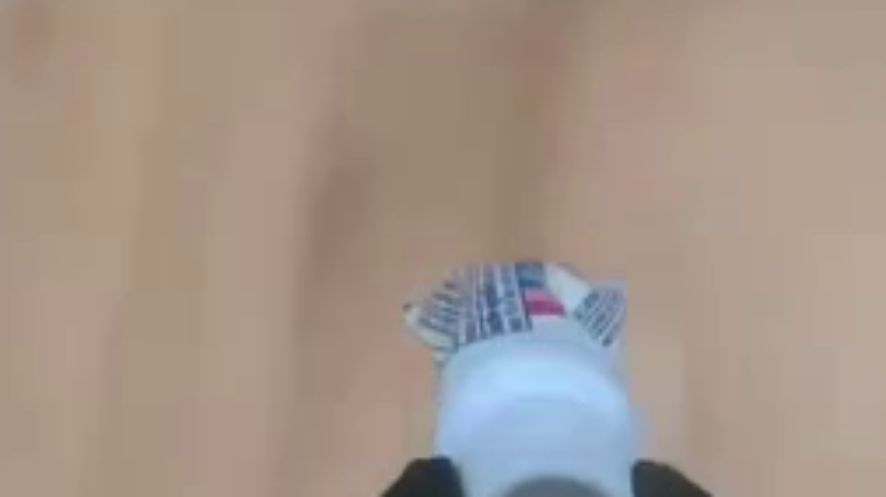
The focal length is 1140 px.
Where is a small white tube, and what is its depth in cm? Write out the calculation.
Position in the image: (530, 453)
Endpoints: (443, 455), (638, 434)
Size in the image = √((638 − 443)² + (455 − 434)²) = 196 px
Real size ≈ 1.8 cm
Distance = focal length × real size / size in the image = 1140 × 1.8 / 196 = 10.5 cm
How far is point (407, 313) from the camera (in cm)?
26.4
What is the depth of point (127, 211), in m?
0.283
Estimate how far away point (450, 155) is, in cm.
27.4
